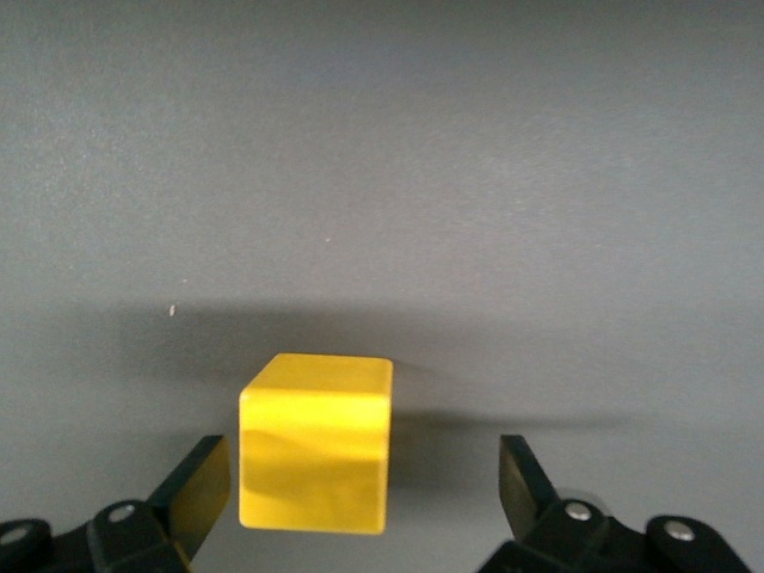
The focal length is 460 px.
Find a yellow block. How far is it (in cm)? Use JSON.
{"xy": [314, 412], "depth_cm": 14.5}
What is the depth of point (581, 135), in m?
0.187
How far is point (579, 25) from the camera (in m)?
0.184
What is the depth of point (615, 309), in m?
0.193
